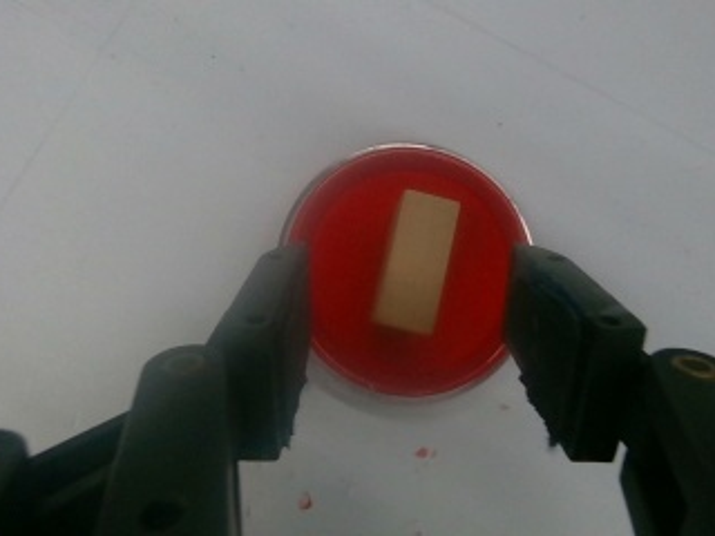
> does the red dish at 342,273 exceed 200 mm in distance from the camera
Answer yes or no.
no
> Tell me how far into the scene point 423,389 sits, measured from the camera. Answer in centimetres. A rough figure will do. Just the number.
14
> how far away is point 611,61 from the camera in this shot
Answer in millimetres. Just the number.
175
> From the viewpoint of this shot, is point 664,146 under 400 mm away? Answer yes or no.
yes
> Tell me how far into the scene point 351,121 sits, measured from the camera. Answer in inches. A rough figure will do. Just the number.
7
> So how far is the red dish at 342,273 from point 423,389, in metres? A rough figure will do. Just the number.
0.04
